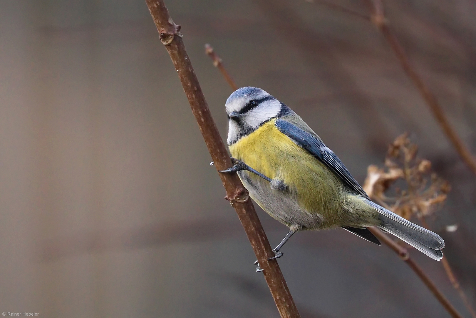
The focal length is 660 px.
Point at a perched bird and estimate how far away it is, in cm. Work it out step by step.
Position in the image: (305, 175)
Endpoints: (225, 106), (439, 259)
Apparent size = sqrt((439 - 225)^2 + (259 - 106)^2) = 263 px
True size: about 11.0 cm
Distance from the camera = focal length * true size / apparent size = 660 * 11.0 / 263 = 27.6 cm
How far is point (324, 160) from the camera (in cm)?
28.0
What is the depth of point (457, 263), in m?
0.312
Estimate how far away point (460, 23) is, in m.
0.318
